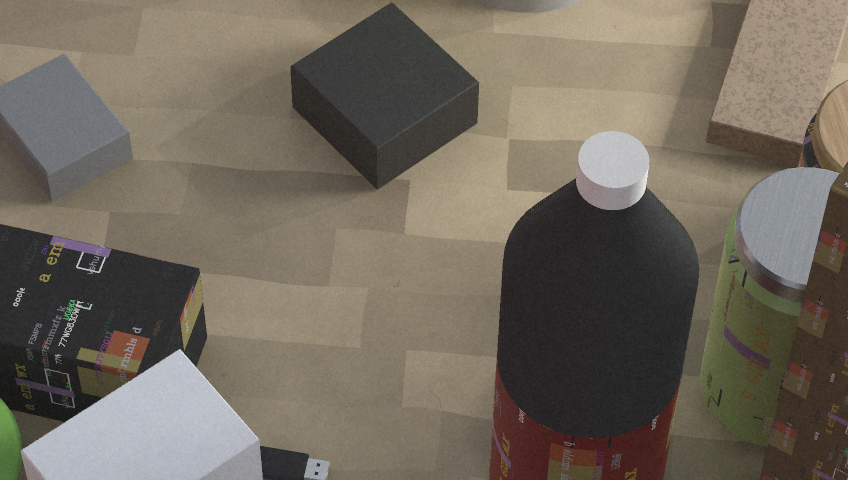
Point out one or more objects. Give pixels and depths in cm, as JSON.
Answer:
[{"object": "box", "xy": [384, 95], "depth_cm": 140.4}, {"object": "bottle", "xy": [593, 326], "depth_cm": 107.3}]

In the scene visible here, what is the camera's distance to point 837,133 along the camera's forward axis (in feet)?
4.277

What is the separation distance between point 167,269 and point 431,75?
0.693 ft

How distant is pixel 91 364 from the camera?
49.79 inches

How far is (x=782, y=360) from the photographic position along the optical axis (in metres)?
1.243

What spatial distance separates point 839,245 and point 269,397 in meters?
0.398

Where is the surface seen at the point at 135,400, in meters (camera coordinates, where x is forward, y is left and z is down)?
(1.224, 0.143, 0.080)

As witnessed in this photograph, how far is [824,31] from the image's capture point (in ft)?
4.785

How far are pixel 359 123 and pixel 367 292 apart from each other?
0.318ft

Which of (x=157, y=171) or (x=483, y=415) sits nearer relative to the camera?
(x=483, y=415)

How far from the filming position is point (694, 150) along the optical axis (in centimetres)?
143.3

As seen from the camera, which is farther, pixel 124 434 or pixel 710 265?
pixel 710 265

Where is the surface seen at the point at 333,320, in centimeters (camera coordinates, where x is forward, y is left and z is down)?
(136.3, 5.0, 4.5)

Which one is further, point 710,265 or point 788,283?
point 710,265

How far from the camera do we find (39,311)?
128.2 cm

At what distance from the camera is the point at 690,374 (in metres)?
1.345

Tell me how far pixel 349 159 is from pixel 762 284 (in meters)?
0.306

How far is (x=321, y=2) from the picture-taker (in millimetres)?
1495
